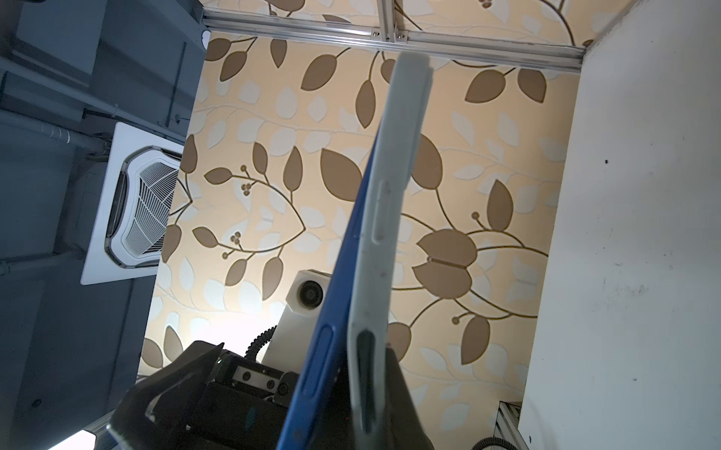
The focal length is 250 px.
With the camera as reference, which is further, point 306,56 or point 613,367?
point 306,56

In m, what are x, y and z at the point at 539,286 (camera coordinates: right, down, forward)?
(0.378, 0.141, 0.565)

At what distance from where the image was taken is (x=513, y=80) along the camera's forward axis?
23.53 inches

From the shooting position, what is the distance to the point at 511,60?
0.588 m

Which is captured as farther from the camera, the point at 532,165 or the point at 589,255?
the point at 532,165

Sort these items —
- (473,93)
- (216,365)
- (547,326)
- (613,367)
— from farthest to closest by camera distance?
(473,93)
(547,326)
(613,367)
(216,365)

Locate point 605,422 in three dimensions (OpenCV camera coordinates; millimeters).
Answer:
(285, 231, 305)

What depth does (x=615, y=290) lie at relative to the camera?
32.8 cm

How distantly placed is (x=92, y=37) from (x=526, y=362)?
104.00 inches

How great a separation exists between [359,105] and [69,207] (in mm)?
2141

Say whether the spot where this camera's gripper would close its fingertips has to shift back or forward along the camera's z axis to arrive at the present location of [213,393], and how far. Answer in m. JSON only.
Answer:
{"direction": "forward", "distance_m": 0.091}

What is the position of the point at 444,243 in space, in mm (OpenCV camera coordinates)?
(178, 53, 601)

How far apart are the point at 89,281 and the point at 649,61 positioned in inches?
98.49

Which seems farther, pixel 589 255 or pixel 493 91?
pixel 493 91

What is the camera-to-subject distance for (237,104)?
27.63 inches

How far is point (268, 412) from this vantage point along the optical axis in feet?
0.598

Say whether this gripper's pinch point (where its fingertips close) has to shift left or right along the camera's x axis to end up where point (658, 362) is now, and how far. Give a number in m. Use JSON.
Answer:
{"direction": "right", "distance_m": 0.298}

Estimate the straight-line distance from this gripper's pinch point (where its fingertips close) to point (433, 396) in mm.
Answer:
614

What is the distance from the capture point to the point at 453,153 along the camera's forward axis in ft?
1.999

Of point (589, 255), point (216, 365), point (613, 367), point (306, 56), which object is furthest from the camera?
point (306, 56)

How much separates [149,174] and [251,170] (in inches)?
63.77

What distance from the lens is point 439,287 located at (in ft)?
1.959

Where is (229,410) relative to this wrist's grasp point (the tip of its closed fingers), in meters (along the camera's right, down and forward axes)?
(-0.100, 0.079, 0.087)

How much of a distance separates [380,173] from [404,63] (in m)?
0.031

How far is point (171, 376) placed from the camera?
135 mm

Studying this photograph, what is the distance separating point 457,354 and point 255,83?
2.743ft

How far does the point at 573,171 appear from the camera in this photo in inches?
18.55
